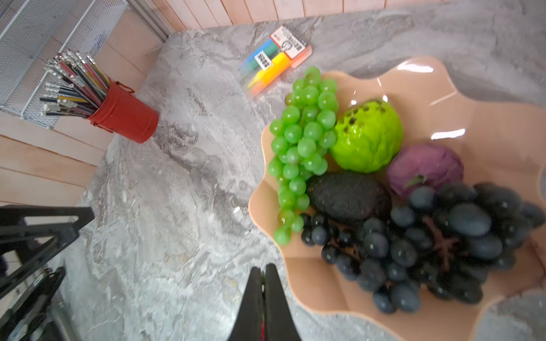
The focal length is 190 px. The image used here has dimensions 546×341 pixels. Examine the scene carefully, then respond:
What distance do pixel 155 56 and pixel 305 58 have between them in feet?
1.80

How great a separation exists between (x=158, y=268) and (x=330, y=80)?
38.2 cm

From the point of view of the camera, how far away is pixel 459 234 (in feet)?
0.43

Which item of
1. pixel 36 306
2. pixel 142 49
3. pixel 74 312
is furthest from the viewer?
pixel 142 49

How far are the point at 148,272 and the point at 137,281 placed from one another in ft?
0.10

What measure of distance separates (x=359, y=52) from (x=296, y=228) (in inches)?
10.94

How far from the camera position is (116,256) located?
39.0 centimetres

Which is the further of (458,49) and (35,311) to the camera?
(35,311)

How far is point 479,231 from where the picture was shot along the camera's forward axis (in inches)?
4.62

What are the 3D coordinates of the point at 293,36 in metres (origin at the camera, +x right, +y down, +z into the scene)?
(0.062, -0.223, 0.348)

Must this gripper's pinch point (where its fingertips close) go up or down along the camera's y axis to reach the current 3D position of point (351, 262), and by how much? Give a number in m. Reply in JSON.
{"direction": "down", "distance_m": 0.029}

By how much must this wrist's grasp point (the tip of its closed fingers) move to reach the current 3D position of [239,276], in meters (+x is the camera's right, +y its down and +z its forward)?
(-0.029, 0.096, 0.177)

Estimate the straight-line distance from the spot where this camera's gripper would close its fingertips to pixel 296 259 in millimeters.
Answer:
122

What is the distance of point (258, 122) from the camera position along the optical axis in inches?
13.49

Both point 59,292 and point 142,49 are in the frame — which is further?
point 142,49

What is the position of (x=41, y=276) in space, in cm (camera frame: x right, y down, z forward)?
(-52.2, 24.7, 45.5)

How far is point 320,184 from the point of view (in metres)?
0.21

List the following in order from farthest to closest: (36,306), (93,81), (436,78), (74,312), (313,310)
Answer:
(36,306) → (74,312) → (93,81) → (436,78) → (313,310)

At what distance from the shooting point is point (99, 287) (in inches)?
15.06

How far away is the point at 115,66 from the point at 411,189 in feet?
2.48

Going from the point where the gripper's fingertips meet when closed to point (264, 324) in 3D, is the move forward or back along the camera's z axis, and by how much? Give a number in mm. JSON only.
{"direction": "back", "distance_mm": 32}

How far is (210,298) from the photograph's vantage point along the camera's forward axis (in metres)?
0.28

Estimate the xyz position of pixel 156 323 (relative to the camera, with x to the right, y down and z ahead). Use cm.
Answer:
(-16.4, 23.4, 30.3)

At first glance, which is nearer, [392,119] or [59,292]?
[392,119]

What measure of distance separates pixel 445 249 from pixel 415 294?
0.131ft

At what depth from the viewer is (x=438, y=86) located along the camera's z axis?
18.9cm

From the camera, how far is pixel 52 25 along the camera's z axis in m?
0.43
